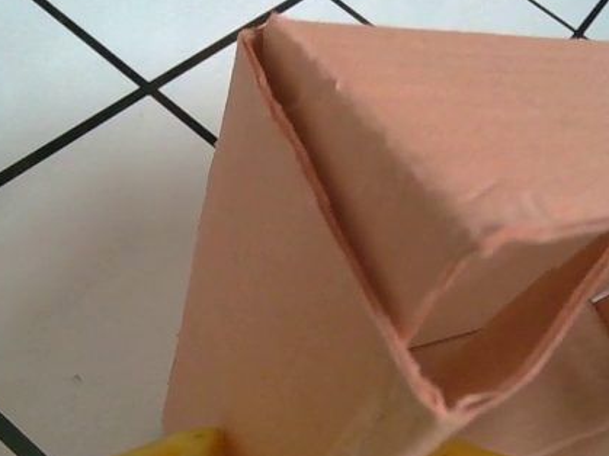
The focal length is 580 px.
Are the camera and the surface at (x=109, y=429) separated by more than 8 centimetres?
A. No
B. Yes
B. Yes
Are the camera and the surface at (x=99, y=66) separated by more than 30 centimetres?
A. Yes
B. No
B. No
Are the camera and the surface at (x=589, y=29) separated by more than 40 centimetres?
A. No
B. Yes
A. No
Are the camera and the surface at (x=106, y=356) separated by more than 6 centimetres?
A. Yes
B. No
A. Yes
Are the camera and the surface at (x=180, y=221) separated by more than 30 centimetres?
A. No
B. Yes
A. No
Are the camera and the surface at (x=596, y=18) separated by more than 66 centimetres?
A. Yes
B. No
B. No
